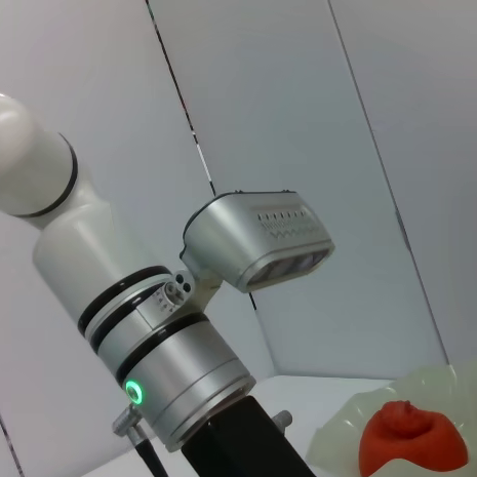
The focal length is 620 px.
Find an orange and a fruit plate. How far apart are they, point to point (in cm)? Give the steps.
Orange: pixel (411, 439), depth ≈ 49.7 cm
Fruit plate: pixel (470, 386), depth ≈ 59.0 cm
Offset across the image ≈ 7.3 cm
Depth offset = 59.0 − 49.7 = 9.3 cm
Straight-line distance = √(offset across the image² + depth offset²) = √(7.3² + 9.3²) = 11.8 cm
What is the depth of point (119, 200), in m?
0.937
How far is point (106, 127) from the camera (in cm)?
93.3
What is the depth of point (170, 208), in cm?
97.9
